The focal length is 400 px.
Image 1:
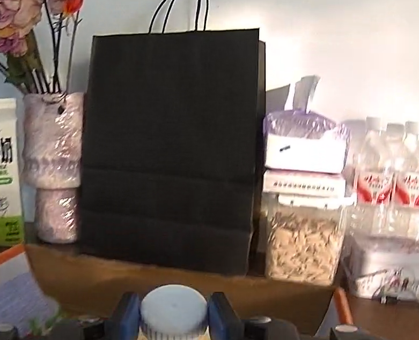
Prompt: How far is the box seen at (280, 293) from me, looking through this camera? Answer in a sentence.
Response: The distance between the lens and the box seen at (280, 293) is 0.342 m.

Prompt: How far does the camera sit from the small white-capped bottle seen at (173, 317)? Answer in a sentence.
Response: From the viewpoint of this photo, the small white-capped bottle seen at (173, 317) is 0.125 m away.

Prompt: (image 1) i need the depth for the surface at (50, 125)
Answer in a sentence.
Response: The surface at (50, 125) appears at a camera distance of 0.562 m.

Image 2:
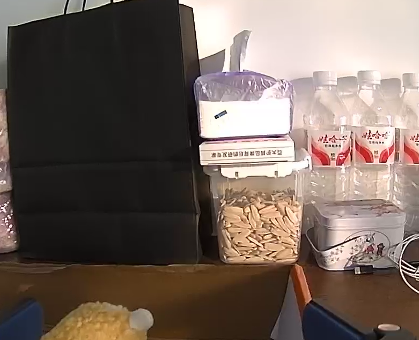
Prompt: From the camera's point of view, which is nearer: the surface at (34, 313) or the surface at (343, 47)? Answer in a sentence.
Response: Comparing how far the surface at (34, 313) and the surface at (343, 47) are from the camera, the nearer is the surface at (34, 313).

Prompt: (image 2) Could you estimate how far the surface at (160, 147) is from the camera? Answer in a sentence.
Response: The depth of the surface at (160, 147) is 0.457 m.

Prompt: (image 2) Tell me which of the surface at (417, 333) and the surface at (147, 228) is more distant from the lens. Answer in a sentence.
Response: From the camera's viewpoint, the farther of the surface at (417, 333) and the surface at (147, 228) is the surface at (147, 228).

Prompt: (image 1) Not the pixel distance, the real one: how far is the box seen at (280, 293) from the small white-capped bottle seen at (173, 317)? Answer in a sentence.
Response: A string stretched from the box seen at (280, 293) to the small white-capped bottle seen at (173, 317) would measure 0.238 m.

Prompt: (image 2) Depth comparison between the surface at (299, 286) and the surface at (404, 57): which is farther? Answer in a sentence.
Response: Of the surface at (299, 286) and the surface at (404, 57), the one farther from the camera is the surface at (404, 57).

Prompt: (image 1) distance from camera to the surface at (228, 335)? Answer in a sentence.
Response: In camera coordinates, the surface at (228, 335) has a depth of 0.097 m.

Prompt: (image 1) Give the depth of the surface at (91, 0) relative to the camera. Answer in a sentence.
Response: The surface at (91, 0) sits 0.644 m from the camera.

